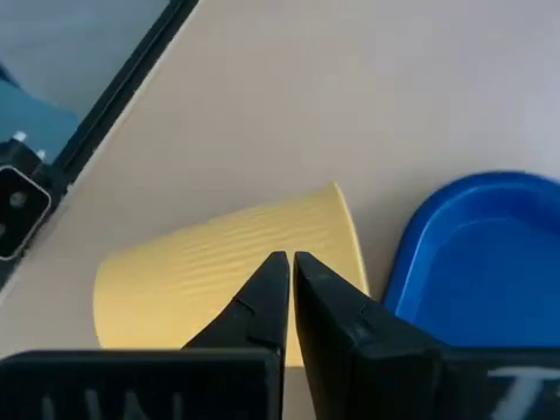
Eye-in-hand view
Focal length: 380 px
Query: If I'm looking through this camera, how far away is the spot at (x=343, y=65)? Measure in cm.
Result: 27.0 centimeters.
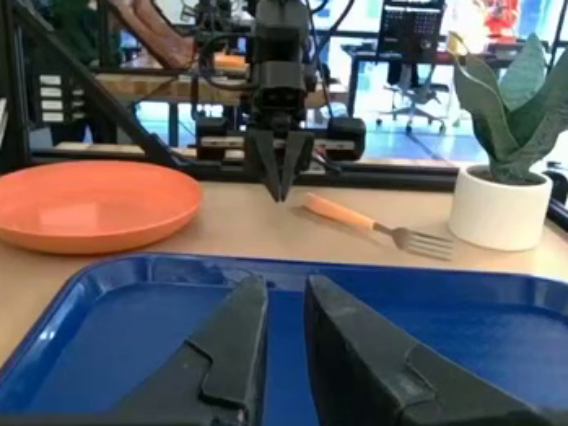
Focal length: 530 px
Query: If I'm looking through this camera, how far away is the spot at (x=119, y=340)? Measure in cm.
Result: 38.4 centimeters.
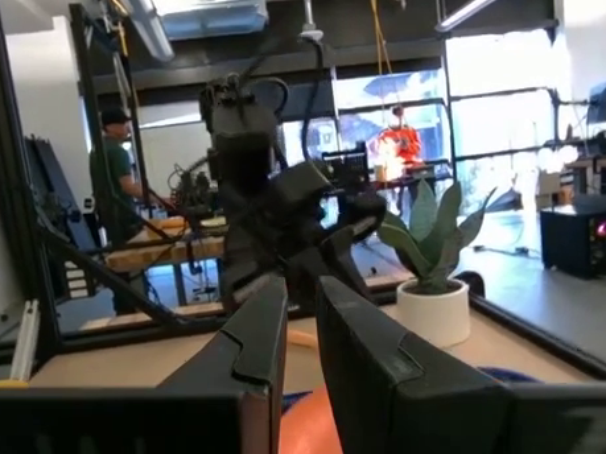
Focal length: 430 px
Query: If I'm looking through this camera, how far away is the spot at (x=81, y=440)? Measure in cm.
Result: 3.4 centimeters.
